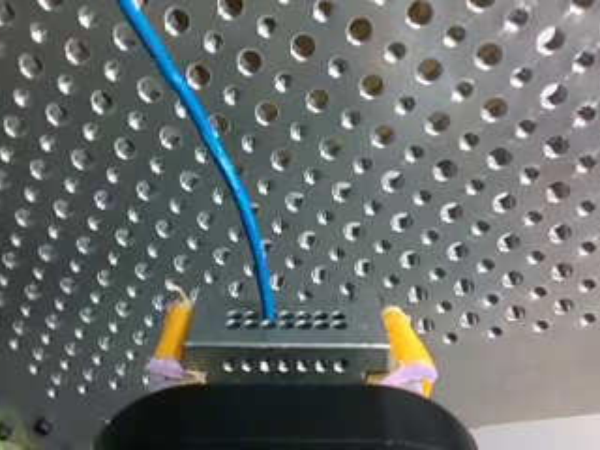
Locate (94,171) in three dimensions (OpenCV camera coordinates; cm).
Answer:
(-8.5, -2.2, 23.3)

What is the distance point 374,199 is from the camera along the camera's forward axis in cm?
23.2

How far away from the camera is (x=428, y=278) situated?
25.2 cm

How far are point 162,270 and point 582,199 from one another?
180 millimetres

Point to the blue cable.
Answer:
(222, 160)

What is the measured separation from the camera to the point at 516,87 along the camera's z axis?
0.668 feet

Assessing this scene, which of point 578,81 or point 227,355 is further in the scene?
point 578,81

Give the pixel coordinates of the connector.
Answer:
(284,330)

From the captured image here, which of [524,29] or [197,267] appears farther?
[197,267]

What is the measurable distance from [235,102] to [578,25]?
119 mm

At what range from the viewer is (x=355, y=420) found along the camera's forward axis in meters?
0.08

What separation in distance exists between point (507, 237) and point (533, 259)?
0.02 metres

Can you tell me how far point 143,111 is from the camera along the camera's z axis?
0.712 ft

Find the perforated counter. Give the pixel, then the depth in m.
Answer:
(499, 188), 0.225 m

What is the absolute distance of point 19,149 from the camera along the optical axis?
22.9cm

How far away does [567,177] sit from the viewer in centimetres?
22.1

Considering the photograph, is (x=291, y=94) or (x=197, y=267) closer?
(x=291, y=94)

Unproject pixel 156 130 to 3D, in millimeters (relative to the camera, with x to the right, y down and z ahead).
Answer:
(-56, -37, 221)

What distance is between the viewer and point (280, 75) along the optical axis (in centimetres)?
20.8

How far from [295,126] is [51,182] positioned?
0.352 feet
